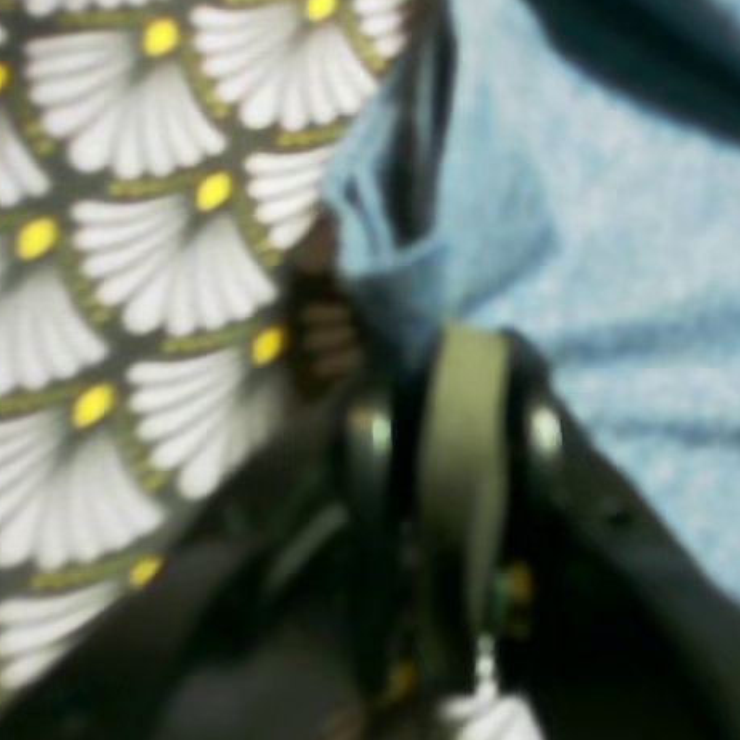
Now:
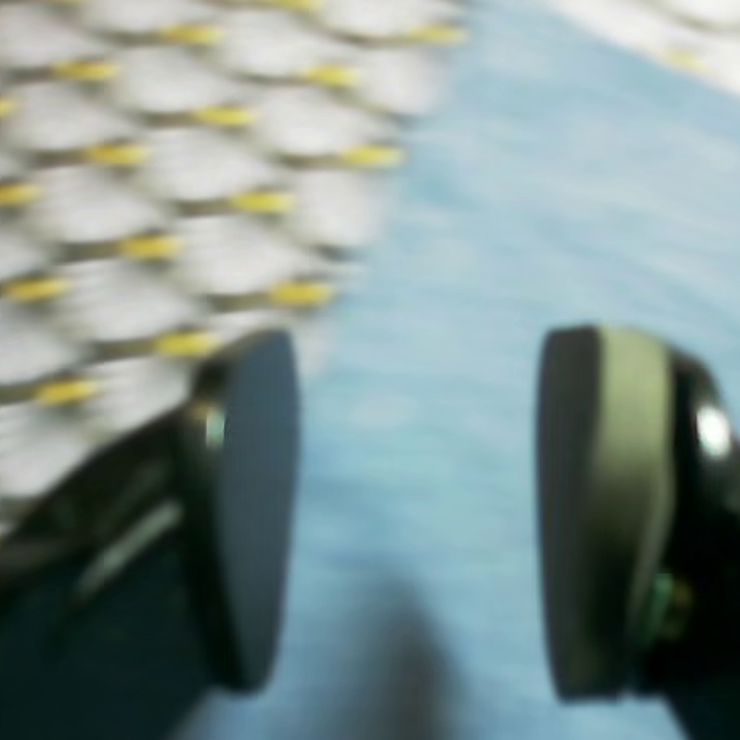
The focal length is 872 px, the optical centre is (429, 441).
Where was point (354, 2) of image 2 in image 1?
out of view
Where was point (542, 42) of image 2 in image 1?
out of view
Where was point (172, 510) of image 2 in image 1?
on the gripper
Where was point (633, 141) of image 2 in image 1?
out of view
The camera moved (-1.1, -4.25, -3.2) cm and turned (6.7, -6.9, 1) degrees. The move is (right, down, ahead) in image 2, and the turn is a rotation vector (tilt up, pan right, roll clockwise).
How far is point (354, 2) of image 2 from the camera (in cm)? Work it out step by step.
Same point in image 1: out of view, so can't triangulate
Depth by eye ~ 22.3 cm
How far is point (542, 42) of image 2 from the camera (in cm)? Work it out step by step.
Same point in image 1: out of view, so can't triangulate
Depth by eye ~ 21.7 cm
